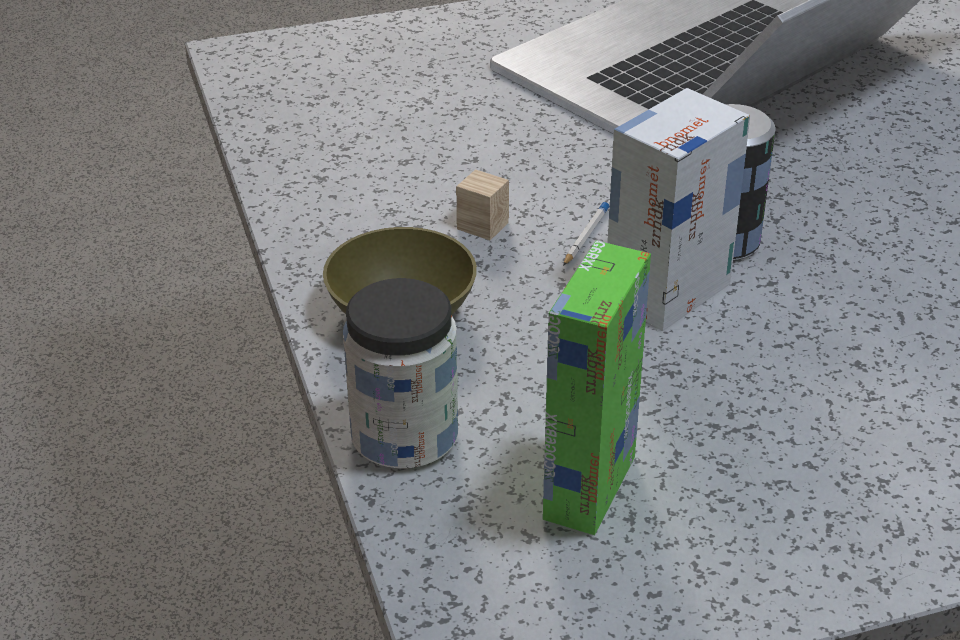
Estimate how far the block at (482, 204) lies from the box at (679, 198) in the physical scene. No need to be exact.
about 0.2 meters

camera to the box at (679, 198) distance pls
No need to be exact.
about 1.2 meters

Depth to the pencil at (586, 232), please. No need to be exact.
about 1.3 meters

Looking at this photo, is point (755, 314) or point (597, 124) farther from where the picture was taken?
point (597, 124)

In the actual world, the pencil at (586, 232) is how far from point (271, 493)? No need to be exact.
about 0.9 meters

